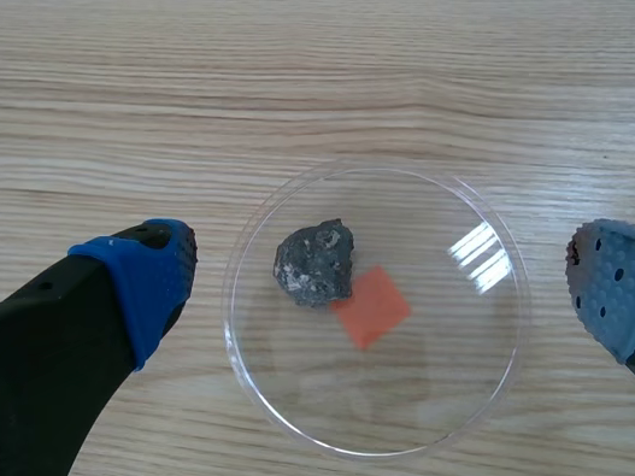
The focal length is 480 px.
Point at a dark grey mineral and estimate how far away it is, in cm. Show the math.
Position in the image: (313, 264)
Edges: (313, 227), (313, 306)
Size in the image = 306 - 227 = 79 px
Actual size ≈ 2.6 cm
Depth = focal length × actual size / size in the image = 480 × 2.6 / 79 = 15.8 cm
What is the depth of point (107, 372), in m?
0.084
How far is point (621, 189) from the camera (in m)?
0.160
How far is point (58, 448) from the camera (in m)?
0.072
